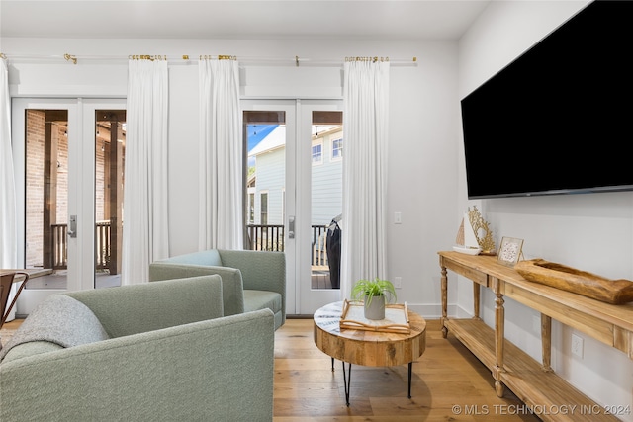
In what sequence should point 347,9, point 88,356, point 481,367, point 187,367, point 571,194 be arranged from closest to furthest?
point 88,356, point 187,367, point 571,194, point 481,367, point 347,9

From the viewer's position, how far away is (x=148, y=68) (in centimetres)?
328

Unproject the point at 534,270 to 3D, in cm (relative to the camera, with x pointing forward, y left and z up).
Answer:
(172, -119, -32)

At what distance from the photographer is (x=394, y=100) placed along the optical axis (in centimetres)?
340

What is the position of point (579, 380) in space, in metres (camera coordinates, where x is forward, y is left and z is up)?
(1.85, -1.55, -1.00)

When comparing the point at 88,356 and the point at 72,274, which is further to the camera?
the point at 72,274

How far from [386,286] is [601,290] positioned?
102 cm

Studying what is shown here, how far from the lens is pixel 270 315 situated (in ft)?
3.67

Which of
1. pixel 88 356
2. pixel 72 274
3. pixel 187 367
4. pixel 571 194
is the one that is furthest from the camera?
pixel 72 274

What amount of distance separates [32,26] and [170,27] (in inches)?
54.5

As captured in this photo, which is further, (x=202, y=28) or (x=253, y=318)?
(x=202, y=28)

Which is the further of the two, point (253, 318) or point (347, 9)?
point (347, 9)

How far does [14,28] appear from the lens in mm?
3189

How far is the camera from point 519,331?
7.91ft

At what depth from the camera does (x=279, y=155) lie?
3.46 metres

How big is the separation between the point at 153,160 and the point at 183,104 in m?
0.68

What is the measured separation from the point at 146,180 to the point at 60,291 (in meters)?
1.56

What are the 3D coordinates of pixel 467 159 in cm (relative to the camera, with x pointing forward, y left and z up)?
(281, -135, 46)

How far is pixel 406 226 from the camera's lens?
11.2ft

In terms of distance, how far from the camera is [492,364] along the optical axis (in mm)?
2082

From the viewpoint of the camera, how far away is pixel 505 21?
2.58 m

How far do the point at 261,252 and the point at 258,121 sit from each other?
149cm

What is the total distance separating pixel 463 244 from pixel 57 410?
2.87m
